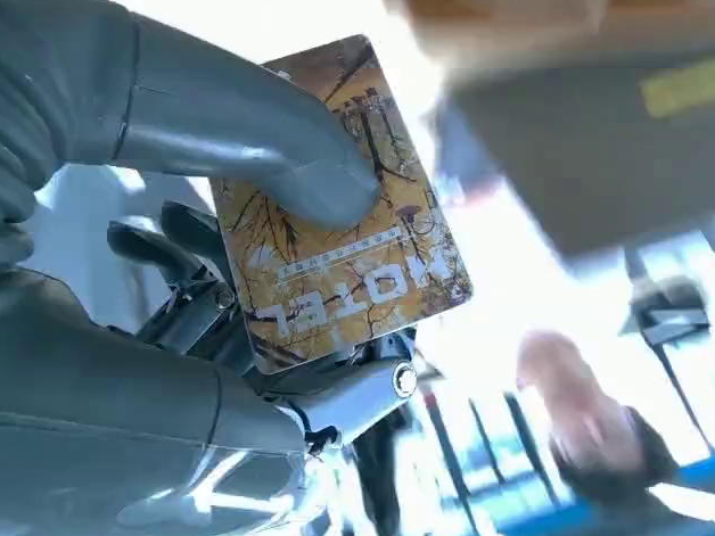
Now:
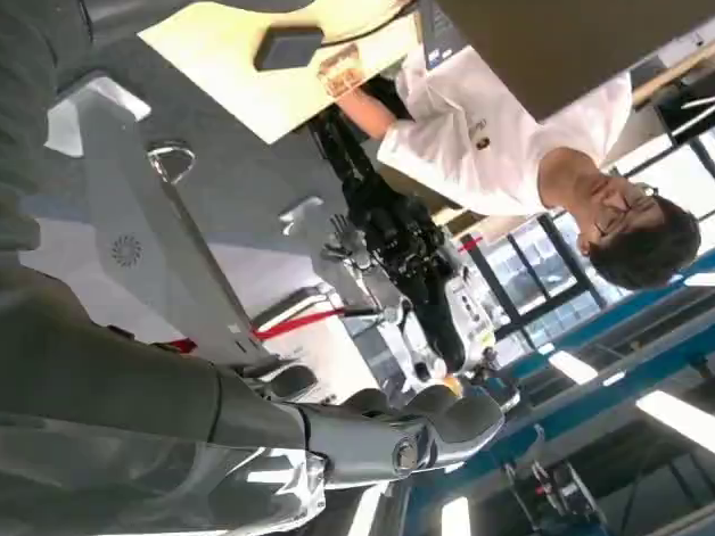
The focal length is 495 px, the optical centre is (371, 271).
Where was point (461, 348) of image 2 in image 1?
[400, 519]
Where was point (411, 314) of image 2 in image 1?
[353, 465]
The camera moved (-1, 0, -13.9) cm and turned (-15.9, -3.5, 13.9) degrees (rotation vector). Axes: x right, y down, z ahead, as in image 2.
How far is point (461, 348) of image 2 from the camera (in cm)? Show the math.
Match in image 1: (400, 519)
Lens distortion: small
Without the rotation = (400, 519) rotated by (15.9, 3.5, -13.9) degrees = (465, 351)
Disparity in x = 465 − 461 = 4 px, too small to triangulate
Depth by eye ≈ 217.5 cm
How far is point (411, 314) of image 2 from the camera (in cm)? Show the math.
Match in image 1: (353, 465)
Lens distortion: small
Without the rotation = (353, 465) rotated by (15.9, 3.5, -13.9) degrees = (412, 315)
Disparity in x = 412 − 411 = 1 px, too small to triangulate
Depth by eye ≈ 218.4 cm
